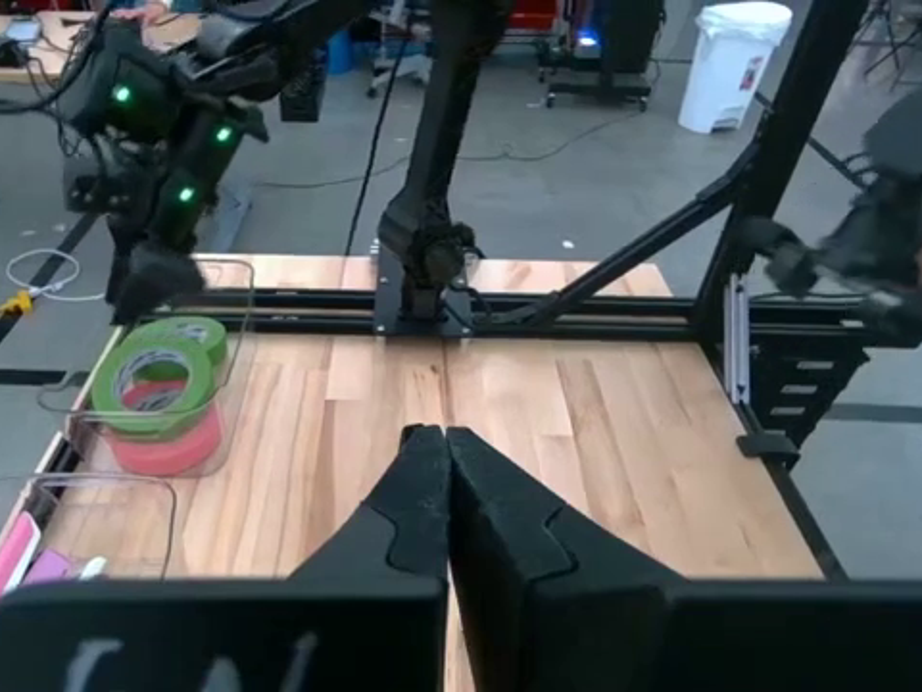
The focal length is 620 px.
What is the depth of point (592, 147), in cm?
339.0
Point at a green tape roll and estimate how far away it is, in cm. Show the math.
Position in the image: (148, 352)
Opposite edges: (93, 386), (214, 386)
Apparent span = 214 - 93 = 121 px
True span ≈ 12.6 cm
Distance = focal length × true span / apparent span = 620 × 12.6 / 121 = 64.6 cm
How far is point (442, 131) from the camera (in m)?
0.666
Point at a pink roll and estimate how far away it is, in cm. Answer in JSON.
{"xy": [166, 458], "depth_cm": 62.4}
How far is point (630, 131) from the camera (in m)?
3.563
